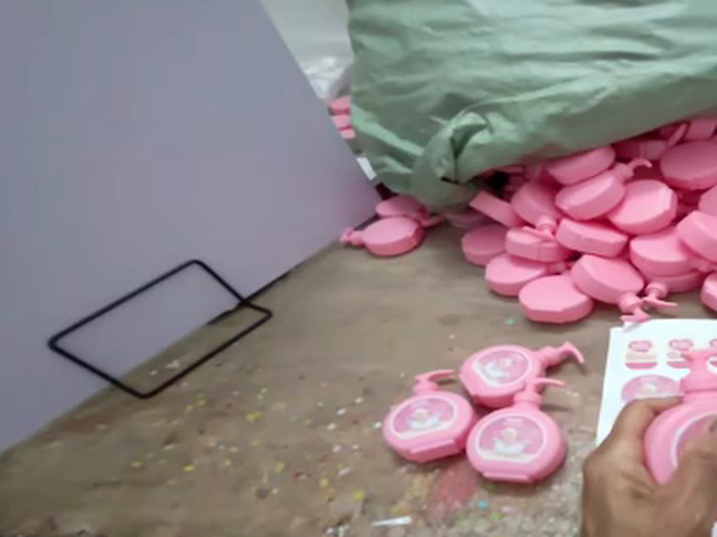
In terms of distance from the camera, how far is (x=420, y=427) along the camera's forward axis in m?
0.42

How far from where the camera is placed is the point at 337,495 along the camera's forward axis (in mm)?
430

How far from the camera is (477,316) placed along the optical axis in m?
0.54

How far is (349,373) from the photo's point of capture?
54.0 centimetres

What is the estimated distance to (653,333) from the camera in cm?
42.3

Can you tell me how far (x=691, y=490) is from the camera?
182mm

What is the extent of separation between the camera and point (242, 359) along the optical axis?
0.62 metres

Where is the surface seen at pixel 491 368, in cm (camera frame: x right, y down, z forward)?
(10.0, 10.4, 44.3)

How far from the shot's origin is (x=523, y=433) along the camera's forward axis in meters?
0.37

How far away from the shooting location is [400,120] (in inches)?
25.73

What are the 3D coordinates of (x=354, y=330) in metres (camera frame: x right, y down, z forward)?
(-0.002, 0.080, 0.591)

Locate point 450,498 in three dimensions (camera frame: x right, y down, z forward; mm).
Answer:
(58, 211, 386)
